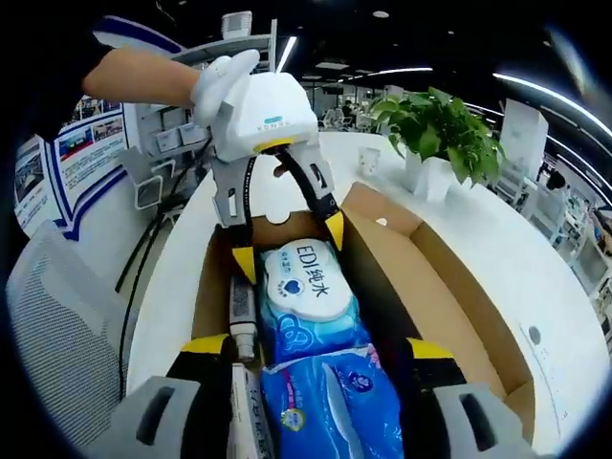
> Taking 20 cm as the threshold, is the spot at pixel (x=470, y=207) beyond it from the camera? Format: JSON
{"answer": true}
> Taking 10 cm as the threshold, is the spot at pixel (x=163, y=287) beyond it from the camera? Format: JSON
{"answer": true}
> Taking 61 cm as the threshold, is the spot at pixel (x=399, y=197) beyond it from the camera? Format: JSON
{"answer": false}
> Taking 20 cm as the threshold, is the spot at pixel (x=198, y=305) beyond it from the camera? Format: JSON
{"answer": false}
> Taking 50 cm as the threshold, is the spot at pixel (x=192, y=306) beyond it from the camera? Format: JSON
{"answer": false}
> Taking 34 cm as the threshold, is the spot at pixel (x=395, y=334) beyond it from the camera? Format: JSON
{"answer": false}
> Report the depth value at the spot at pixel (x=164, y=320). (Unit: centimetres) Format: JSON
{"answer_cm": 19.9}
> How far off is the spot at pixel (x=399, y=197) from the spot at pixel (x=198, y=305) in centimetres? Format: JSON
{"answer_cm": 49.9}
